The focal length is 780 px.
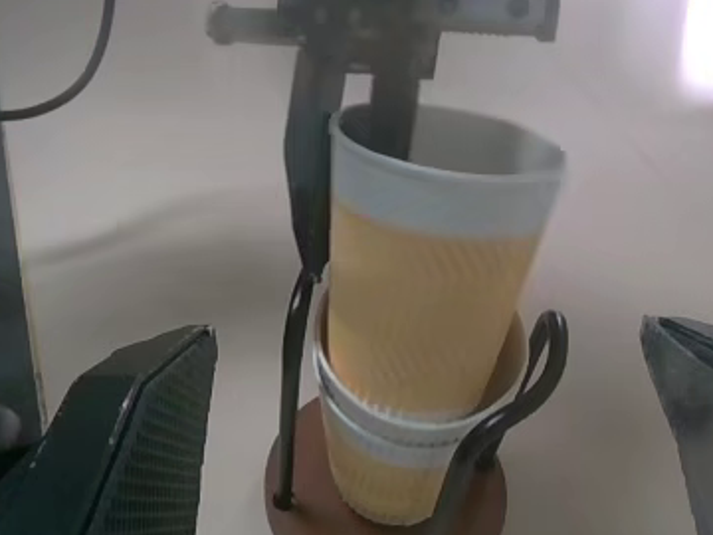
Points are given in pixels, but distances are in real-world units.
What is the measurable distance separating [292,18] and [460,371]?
11.9 centimetres

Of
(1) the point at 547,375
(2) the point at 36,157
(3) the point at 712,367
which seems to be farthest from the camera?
(2) the point at 36,157

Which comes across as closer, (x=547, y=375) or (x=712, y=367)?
(x=712, y=367)

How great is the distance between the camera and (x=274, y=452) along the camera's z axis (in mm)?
345

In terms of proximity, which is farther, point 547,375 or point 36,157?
point 36,157

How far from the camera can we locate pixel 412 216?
209 mm

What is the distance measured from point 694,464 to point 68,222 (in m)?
0.406

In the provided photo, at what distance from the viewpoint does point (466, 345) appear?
0.792 feet

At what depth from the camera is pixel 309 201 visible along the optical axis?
0.247m

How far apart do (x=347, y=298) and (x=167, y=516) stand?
16.5 cm

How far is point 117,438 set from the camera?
0.230 feet

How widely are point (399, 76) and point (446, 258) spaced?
5.4 cm

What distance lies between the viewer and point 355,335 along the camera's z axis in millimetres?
250

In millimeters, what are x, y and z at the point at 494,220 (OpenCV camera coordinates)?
(37, -12, 209)

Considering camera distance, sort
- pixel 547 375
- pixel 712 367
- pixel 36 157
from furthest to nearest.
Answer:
pixel 36 157, pixel 547 375, pixel 712 367

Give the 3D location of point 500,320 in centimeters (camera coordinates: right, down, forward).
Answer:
(4.4, 1.6, 24.1)

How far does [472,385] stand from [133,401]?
0.193m

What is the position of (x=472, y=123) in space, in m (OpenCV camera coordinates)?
(0.036, -0.045, 0.246)

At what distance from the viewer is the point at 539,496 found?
34.2 centimetres

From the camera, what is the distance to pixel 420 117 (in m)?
0.246

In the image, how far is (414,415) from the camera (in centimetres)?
26.0

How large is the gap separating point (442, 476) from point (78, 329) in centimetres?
20.3
